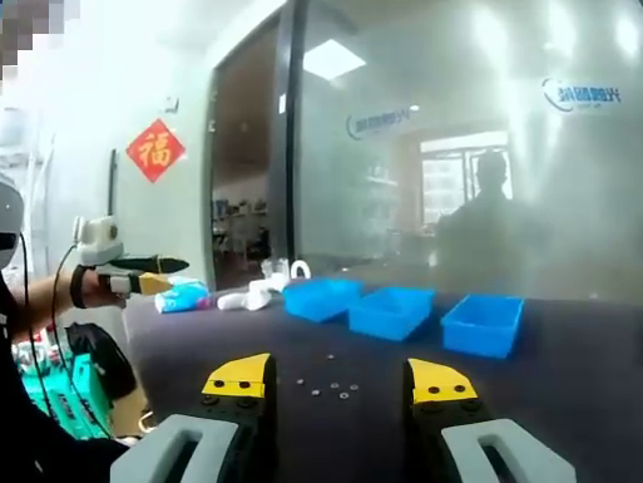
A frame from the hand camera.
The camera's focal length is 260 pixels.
In the comparison between the surface at (x=498, y=301) and the surface at (x=443, y=240), the closer to the camera is the surface at (x=498, y=301).
Measured from the camera, the surface at (x=188, y=269) is 170.5cm away.
Of the surface at (x=337, y=167) and the surface at (x=318, y=410), the one in front from the camera's view is the surface at (x=318, y=410).
Relative to the camera, the surface at (x=173, y=143) sits at a depth of 157.1cm.
The real-world distance between the surface at (x=188, y=269) and the surface at (x=443, y=240) is approximately 165.1cm.
The camera's distance to the surface at (x=224, y=252) comes out to 176.7cm.
The surface at (x=173, y=143) lies at a distance from the surface at (x=318, y=410) of about 189.2cm.
